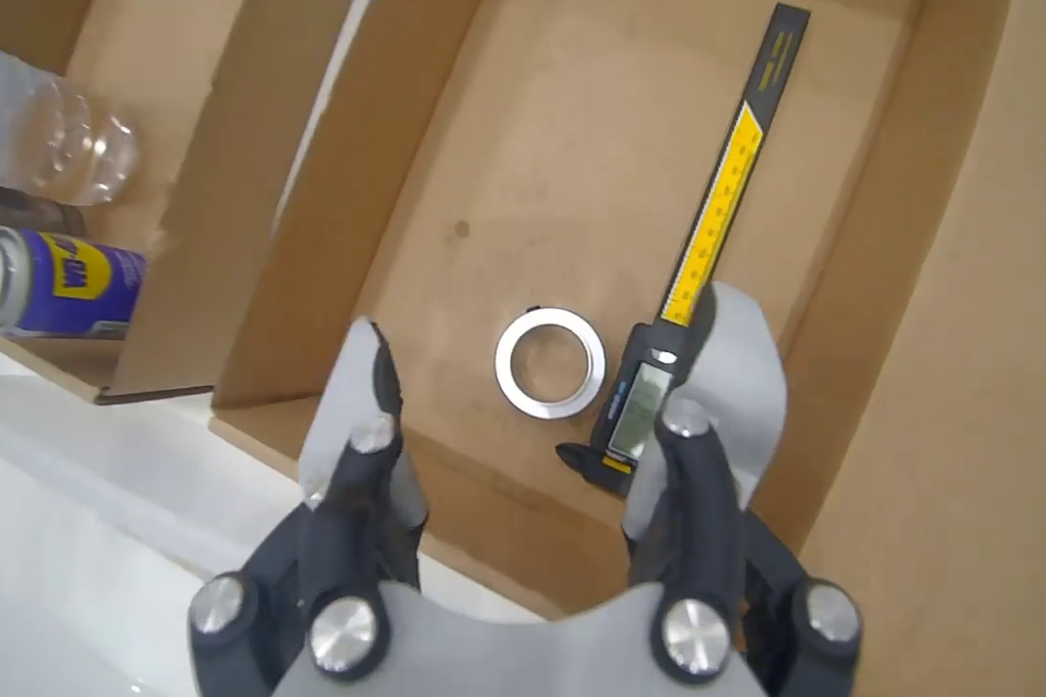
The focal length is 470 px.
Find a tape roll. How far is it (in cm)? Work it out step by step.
Position in the image: (541, 316)
Opposite edges: (494, 363), (605, 363)
Span in the image = 605 - 494 = 111 px
Real span ≈ 4.9 cm
Distance = focal length · real span / span in the image = 470 · 4.9 / 111 = 20.7 cm
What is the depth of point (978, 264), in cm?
13.5
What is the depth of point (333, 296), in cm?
22.3
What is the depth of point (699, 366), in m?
0.089
